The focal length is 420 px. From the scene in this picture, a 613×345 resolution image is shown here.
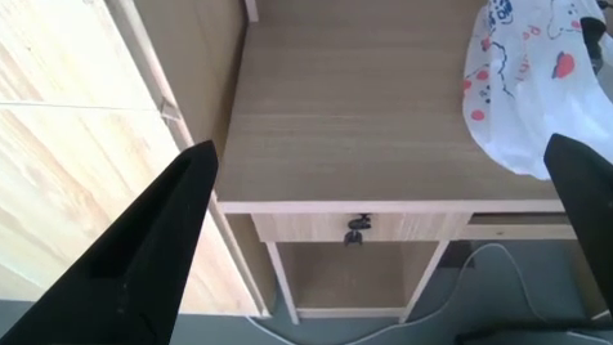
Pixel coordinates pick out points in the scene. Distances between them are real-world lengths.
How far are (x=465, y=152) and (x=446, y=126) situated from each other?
0.046 meters

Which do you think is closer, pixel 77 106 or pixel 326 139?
pixel 77 106

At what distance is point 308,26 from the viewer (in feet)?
2.211

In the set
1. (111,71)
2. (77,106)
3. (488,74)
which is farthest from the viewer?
(488,74)

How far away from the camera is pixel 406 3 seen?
701mm

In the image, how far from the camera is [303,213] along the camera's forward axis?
51.1 centimetres

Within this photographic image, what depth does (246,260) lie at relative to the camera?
0.790 m

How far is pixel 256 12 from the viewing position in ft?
2.191

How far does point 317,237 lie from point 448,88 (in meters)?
0.278

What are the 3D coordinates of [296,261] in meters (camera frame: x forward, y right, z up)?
(1.079, -0.024, -0.224)

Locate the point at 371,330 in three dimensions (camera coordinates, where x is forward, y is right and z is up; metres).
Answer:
(1.092, 0.166, -0.404)

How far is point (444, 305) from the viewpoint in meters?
1.114

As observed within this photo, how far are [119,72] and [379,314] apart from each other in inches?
34.72

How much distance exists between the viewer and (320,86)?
597 millimetres

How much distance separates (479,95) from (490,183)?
0.113m

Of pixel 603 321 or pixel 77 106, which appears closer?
pixel 77 106

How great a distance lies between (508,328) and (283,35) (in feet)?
3.023

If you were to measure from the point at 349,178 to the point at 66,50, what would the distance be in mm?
307

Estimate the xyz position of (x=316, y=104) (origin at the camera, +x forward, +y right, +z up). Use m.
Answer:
(0.580, 0.013, 0.090)

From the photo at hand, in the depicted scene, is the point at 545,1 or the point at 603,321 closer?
the point at 545,1

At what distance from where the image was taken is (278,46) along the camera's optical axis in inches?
25.49

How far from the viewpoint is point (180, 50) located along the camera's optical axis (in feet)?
1.497

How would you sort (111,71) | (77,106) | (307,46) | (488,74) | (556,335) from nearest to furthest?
(111,71) → (77,106) → (488,74) → (307,46) → (556,335)
